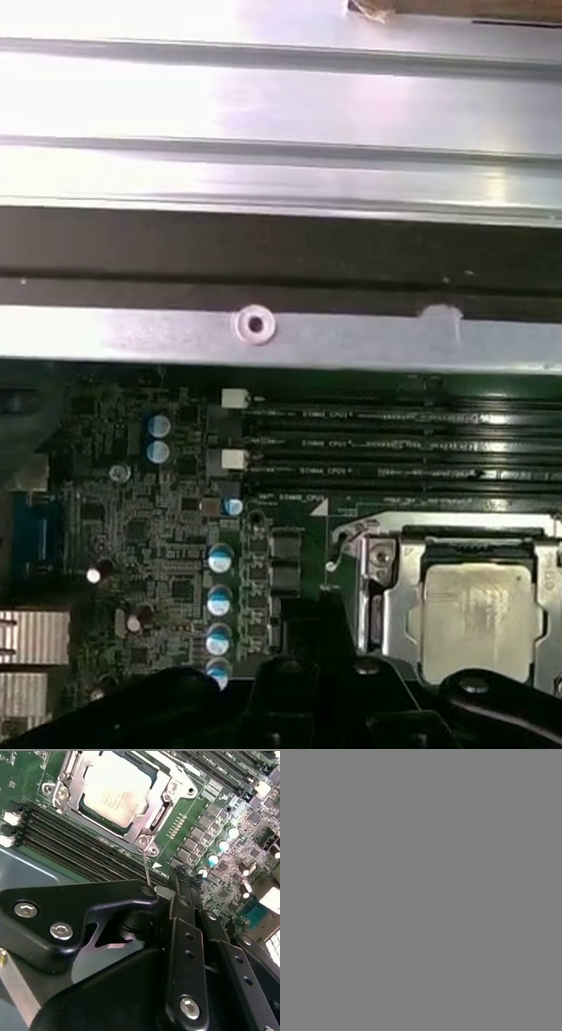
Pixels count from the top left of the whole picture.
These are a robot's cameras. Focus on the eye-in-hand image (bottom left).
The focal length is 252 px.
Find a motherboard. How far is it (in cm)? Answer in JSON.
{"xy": [227, 820], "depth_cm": 19.7}
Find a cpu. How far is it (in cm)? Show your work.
Position in the image: (115, 785)
Edge pixels: (88, 770), (143, 809)
Apparent span = √((143 − 88)² + (809 − 770)²) = 67 px
True span ≈ 4.7 cm
Distance from the camera = focal length × true span ÷ apparent span = 252 × 4.7 ÷ 67 = 17.7 cm
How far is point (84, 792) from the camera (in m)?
0.18
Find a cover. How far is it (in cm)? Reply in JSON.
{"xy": [151, 820], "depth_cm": 19.4}
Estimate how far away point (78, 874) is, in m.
0.23
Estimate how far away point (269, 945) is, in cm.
20.5
